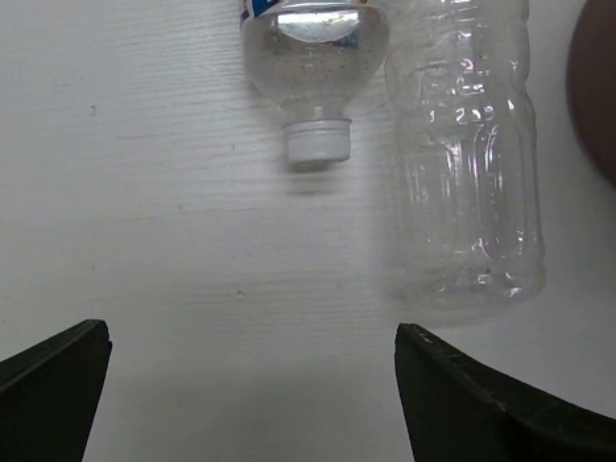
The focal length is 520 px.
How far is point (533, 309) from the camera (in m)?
0.285
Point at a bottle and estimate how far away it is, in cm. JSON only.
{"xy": [313, 15], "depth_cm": 20.6}
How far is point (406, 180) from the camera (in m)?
0.244
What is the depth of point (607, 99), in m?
0.259
